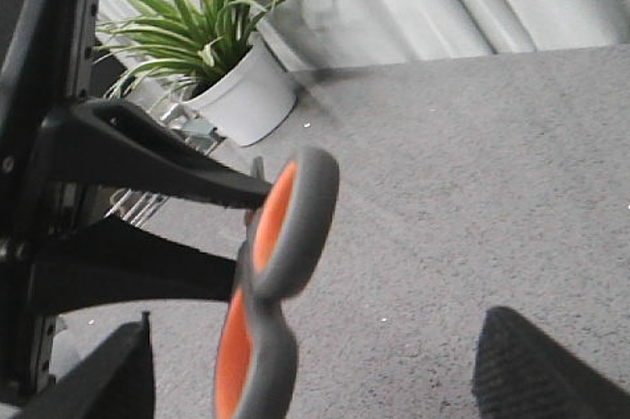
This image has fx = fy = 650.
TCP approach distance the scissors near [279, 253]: 1.6 in
